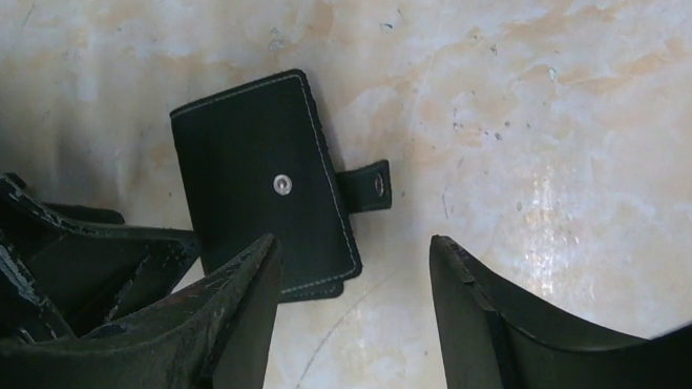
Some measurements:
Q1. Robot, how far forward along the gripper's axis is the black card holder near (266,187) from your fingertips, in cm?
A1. 5.9

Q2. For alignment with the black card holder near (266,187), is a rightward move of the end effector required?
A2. No.

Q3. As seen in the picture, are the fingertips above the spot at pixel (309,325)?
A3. Yes.

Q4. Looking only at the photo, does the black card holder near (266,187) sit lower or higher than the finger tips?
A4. Higher.

